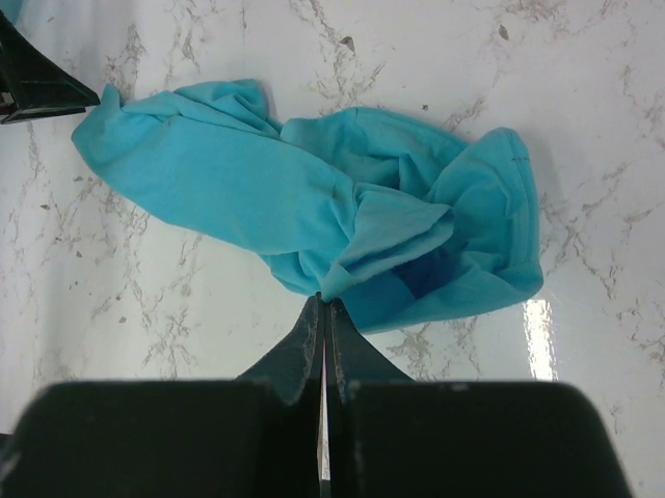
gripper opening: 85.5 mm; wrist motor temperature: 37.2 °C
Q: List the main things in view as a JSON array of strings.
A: ["teal cloth", "white marbled surface", "black gripper fingers", "dark pointed tool at the left edge"]
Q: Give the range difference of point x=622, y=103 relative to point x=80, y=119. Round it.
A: -0.21 meters
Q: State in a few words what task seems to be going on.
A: Handling or spreading out a crumpled cloth
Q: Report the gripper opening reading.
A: 85.5 mm
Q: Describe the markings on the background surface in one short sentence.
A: It is whitish with irregular grey-brown, marble-like veins and specks.
